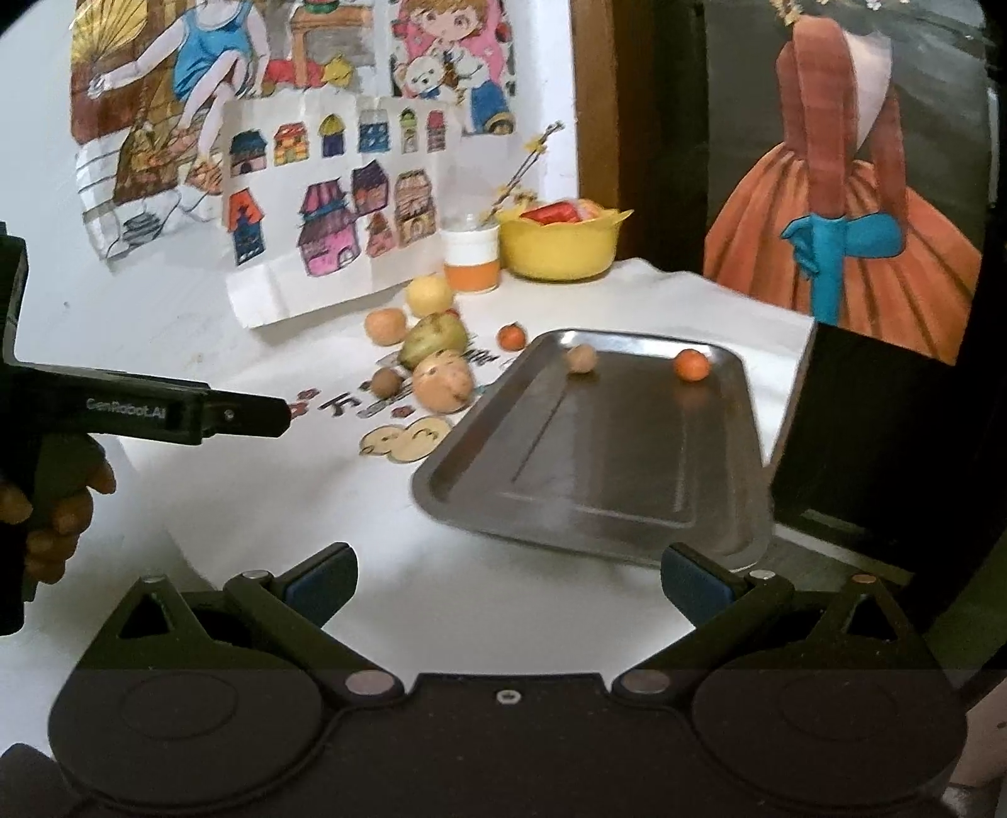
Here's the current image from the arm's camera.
**When pixel columns are numbered from the right, which object has the smaller column index, the small orange fruit at 691,364 or the peach-coloured fruit at 442,382?**
the small orange fruit

**If the green pear got shoved away from the small orange fruit at 691,364, would it move to the right from the camera's view?**
no

